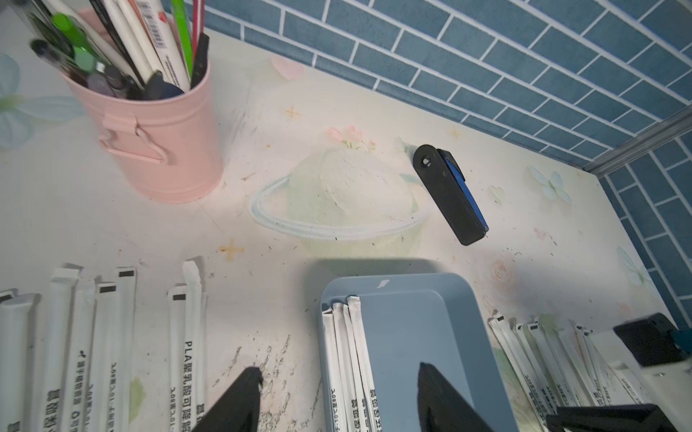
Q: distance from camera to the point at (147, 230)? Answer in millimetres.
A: 234 millimetres
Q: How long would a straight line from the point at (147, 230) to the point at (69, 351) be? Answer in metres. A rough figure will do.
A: 0.10 metres
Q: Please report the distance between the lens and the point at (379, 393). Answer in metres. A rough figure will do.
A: 0.24 metres
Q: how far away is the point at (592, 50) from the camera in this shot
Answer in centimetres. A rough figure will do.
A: 43 centimetres
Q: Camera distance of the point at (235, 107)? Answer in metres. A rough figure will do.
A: 0.33 metres
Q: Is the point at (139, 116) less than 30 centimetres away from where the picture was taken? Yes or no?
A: Yes
